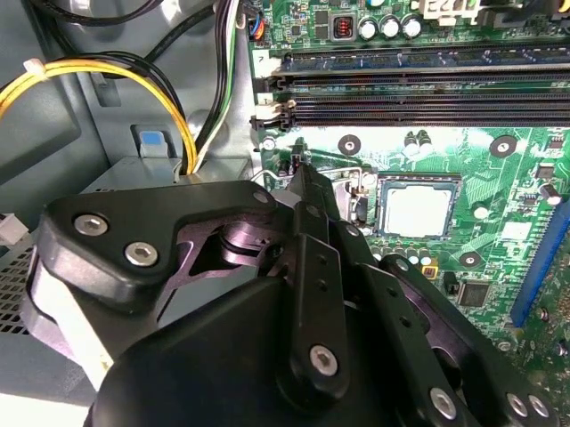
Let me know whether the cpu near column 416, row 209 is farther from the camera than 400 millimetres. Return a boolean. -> false
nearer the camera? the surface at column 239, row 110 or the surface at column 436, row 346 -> the surface at column 436, row 346
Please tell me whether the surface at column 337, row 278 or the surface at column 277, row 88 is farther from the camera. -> the surface at column 277, row 88
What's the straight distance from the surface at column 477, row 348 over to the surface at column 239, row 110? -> around 159 millimetres
